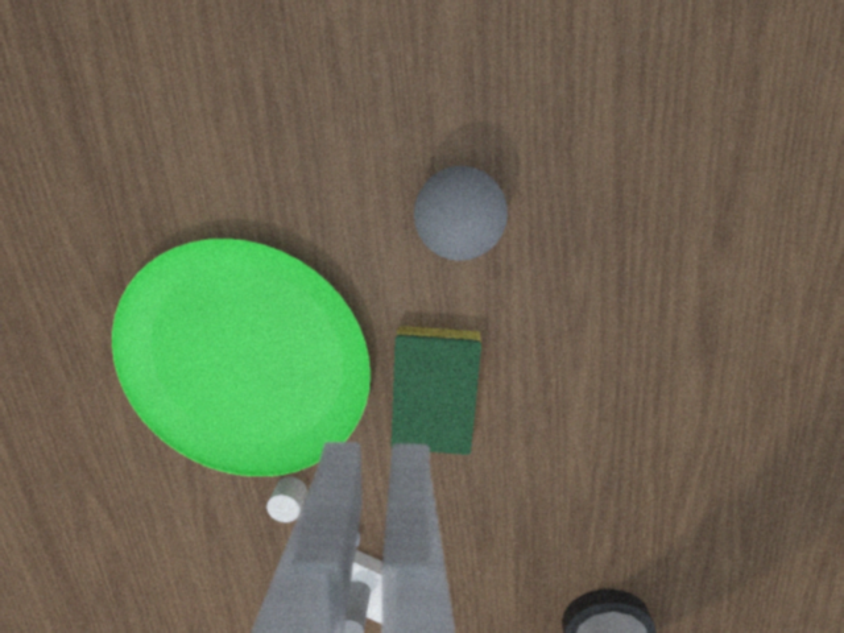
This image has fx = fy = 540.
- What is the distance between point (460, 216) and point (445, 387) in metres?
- 0.154 m
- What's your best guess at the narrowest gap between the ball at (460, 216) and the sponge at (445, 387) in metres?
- 0.069 m
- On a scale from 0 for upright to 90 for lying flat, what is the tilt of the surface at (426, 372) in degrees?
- 90°
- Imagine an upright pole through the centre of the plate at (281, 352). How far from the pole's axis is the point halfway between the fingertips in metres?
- 0.205 m
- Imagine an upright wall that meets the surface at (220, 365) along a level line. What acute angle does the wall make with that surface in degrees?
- 90°
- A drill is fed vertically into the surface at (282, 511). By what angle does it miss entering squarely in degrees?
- 0°
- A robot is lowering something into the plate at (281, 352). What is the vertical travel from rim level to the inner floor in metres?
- 0.015 m
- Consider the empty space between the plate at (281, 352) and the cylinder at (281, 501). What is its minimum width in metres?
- 0.017 m
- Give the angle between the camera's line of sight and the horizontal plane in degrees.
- 69°
